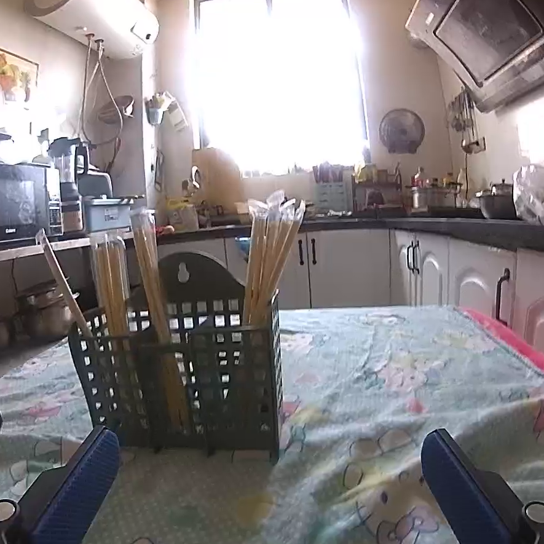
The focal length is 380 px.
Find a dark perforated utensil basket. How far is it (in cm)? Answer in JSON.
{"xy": [227, 361], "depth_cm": 28.2}
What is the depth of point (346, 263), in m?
1.821
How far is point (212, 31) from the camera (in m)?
2.139
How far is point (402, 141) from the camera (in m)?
2.072
